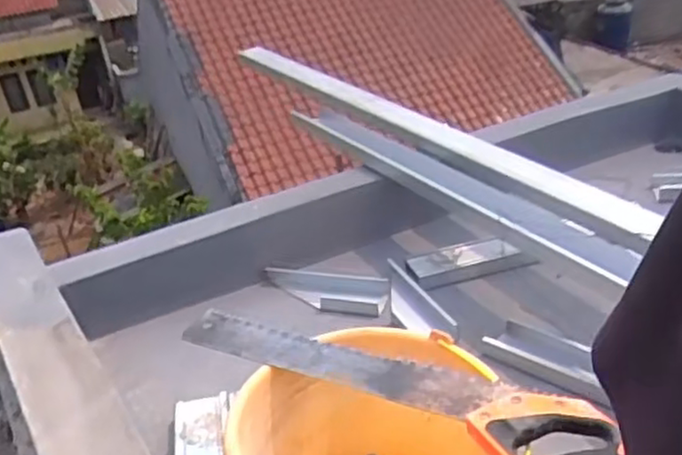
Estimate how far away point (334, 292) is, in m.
1.275
